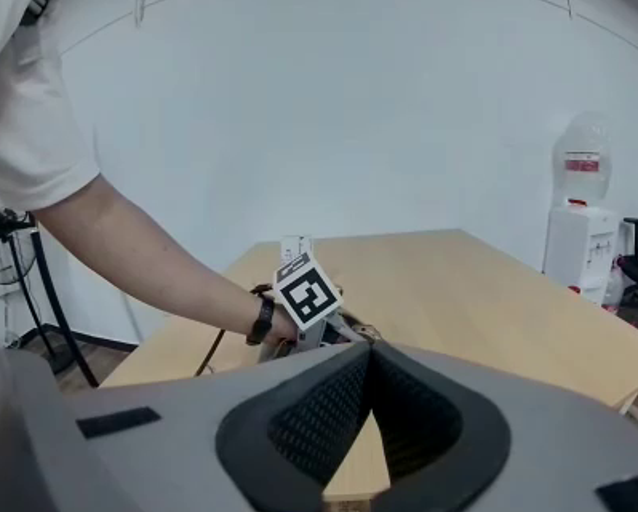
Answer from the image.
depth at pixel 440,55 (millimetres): 820
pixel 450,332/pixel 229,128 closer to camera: pixel 450,332
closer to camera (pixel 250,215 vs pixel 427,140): pixel 427,140
